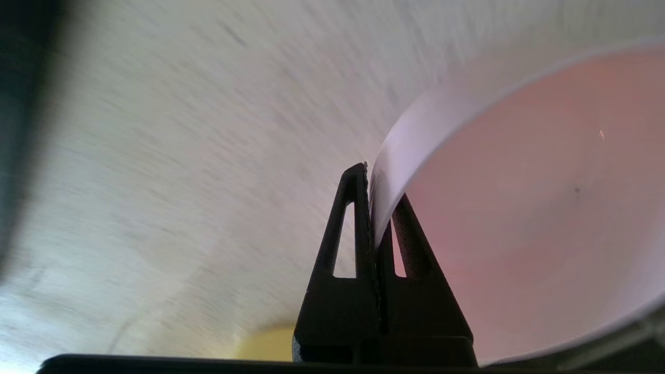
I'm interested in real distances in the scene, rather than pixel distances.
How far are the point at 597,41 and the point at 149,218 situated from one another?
0.206 metres

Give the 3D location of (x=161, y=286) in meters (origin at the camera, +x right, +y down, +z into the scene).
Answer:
(-0.099, 0.055, 0.194)

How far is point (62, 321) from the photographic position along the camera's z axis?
0.211 m

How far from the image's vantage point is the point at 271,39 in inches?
4.81

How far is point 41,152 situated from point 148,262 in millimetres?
72

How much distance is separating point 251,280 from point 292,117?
0.330 ft

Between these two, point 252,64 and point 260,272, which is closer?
point 252,64

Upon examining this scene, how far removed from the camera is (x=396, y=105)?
0.136 meters

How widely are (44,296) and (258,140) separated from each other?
0.172m

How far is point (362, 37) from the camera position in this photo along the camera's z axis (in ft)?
0.399

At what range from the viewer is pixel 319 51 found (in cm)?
12.4

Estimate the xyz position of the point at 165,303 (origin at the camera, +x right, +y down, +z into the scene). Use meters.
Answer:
(-0.101, 0.067, 0.202)

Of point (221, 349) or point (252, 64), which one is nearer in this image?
point (252, 64)

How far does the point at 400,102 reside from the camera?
0.135 meters

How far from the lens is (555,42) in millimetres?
125

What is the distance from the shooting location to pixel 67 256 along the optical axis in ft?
0.593

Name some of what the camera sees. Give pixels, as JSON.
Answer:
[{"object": "pink bowl", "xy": [520, 207]}]
